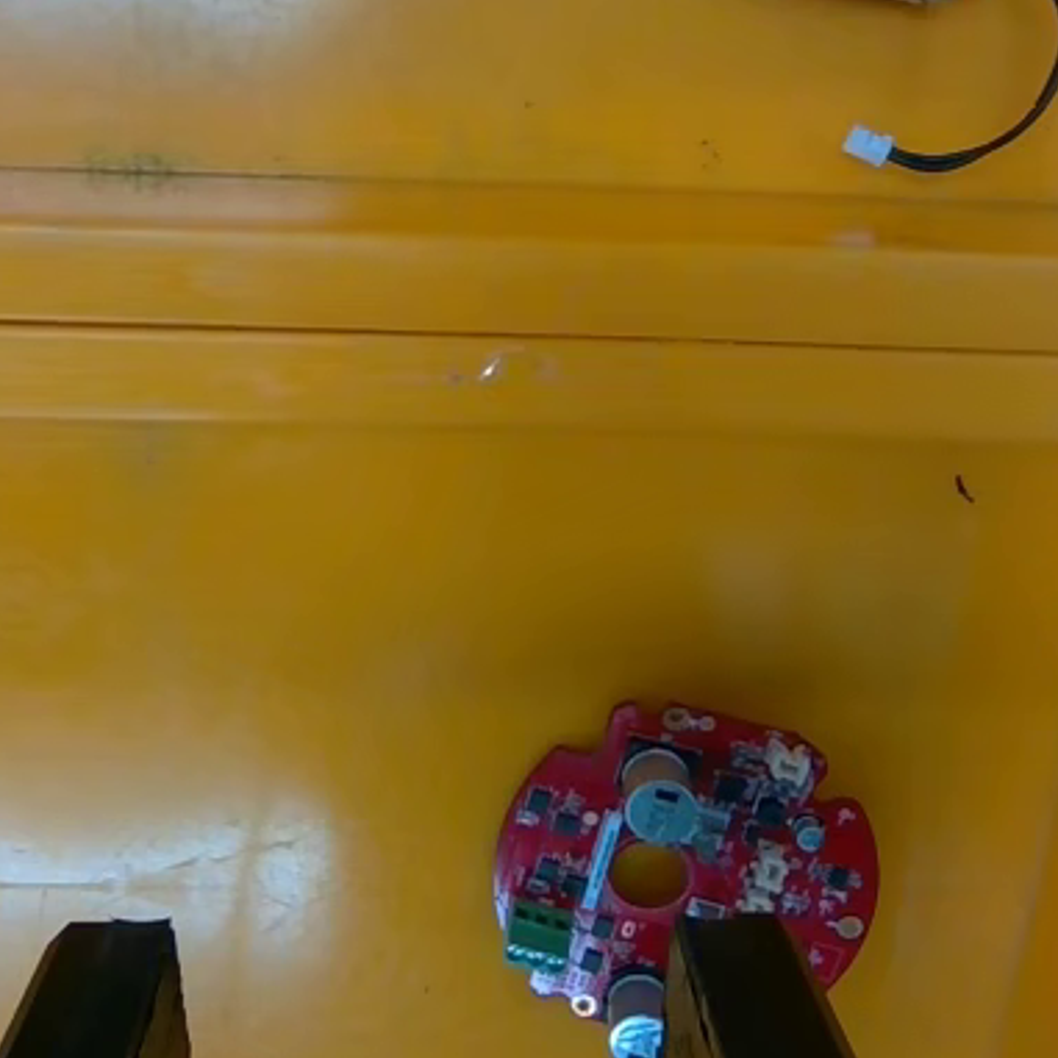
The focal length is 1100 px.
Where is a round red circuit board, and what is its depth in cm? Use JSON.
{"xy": [728, 812], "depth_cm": 25.8}
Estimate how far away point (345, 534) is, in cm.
24.8
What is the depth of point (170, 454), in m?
0.241
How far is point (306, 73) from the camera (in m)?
0.221
